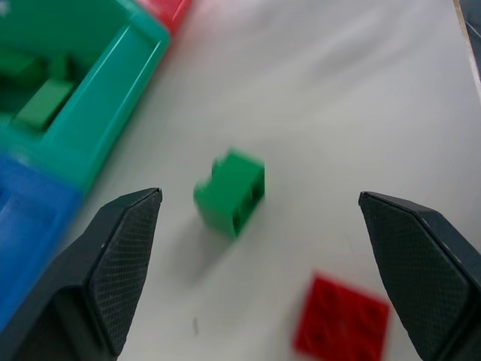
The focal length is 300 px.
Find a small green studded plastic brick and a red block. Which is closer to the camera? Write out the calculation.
Small green studded plastic brick: pixel (226, 199), depth: about 14.2 cm
Red block: pixel (343, 325), depth: about 11.6 cm
Depths: 11.6 < 14.2
Closer: red block
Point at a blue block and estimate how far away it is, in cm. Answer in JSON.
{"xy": [39, 206], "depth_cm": 14.1}
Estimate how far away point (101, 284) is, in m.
0.06
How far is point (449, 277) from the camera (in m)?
0.06
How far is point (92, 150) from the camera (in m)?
0.16
